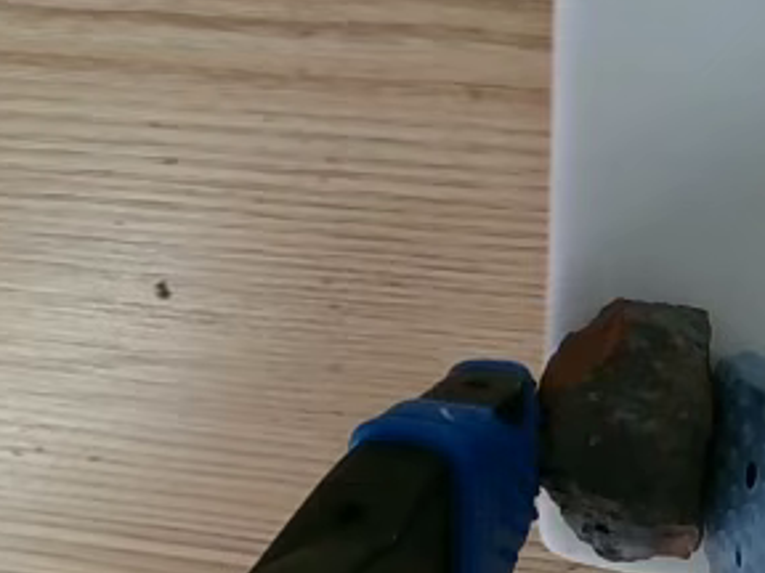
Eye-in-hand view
(1) What's the actual width across the small mineral? Don't use digits.
Solution: two centimetres
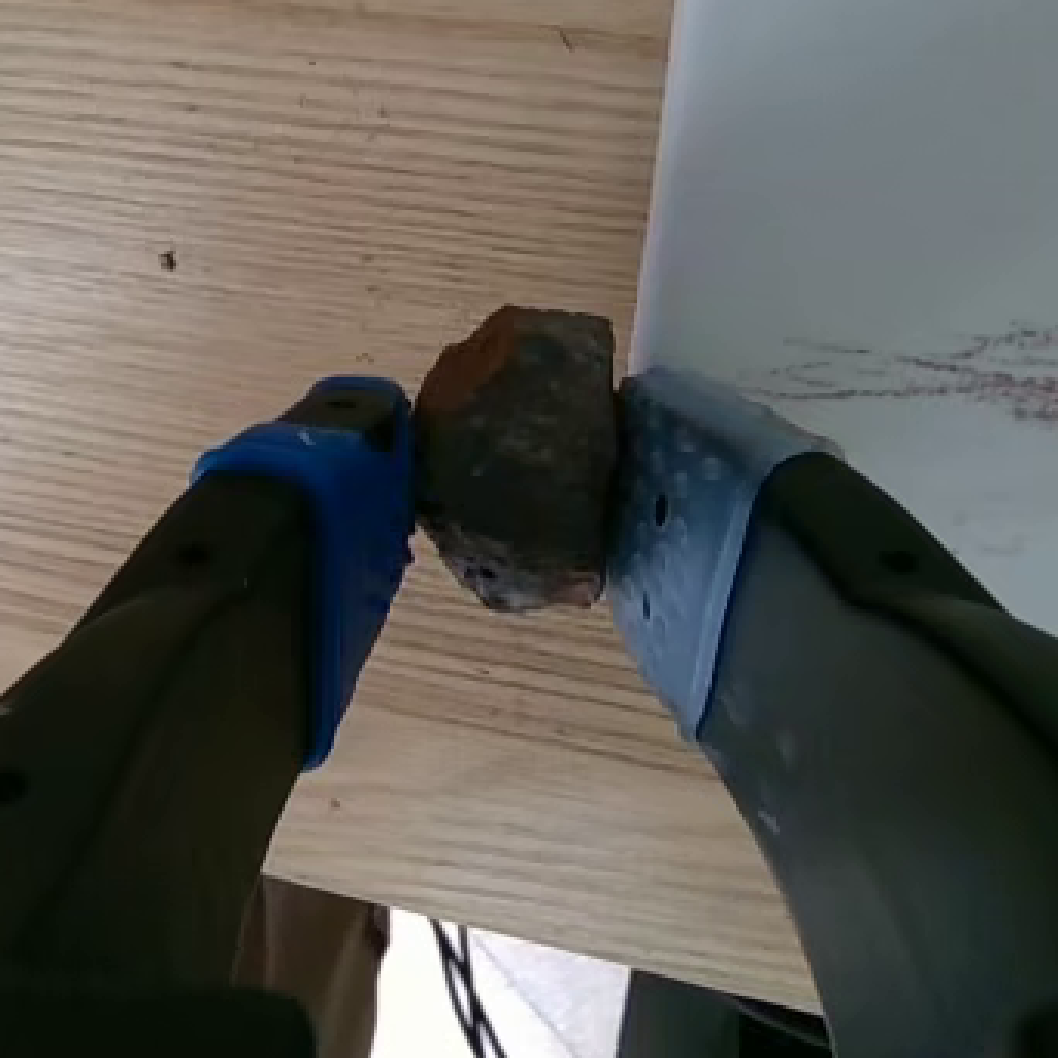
(2) What's the actual width across the brown mineral? Don't use digits.
Solution: two centimetres
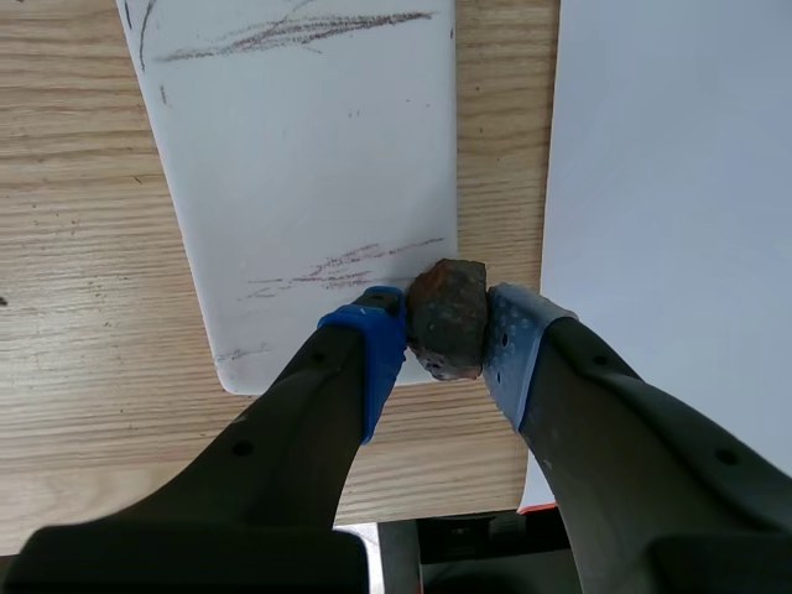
(3) What's the actual width across the reddish-brown mineral? Don't use digits.
Solution: two centimetres
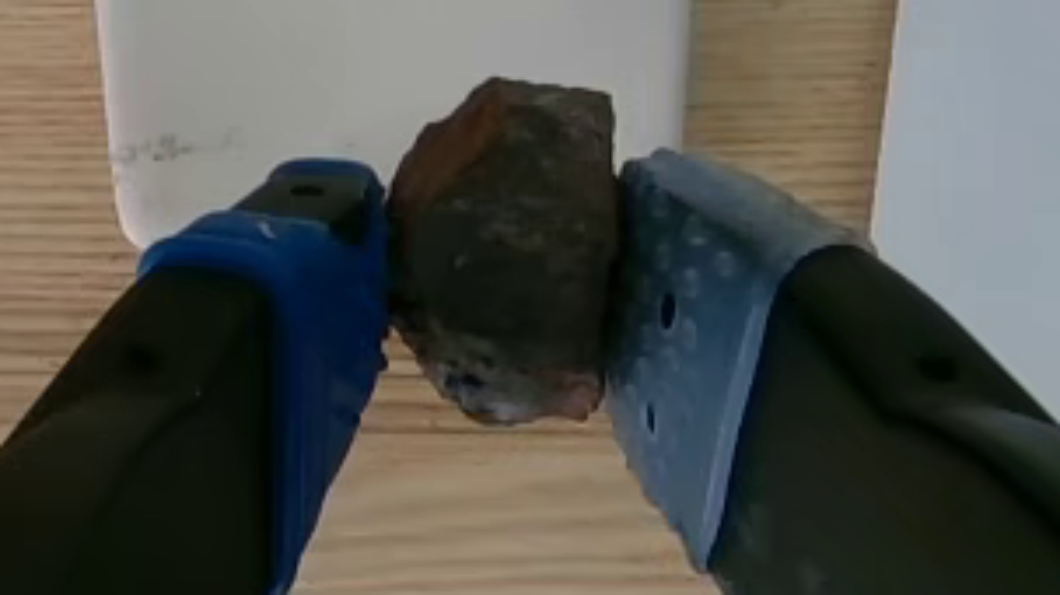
(4) What's the actual width across the mineral? Don't use digits.
Solution: two centimetres
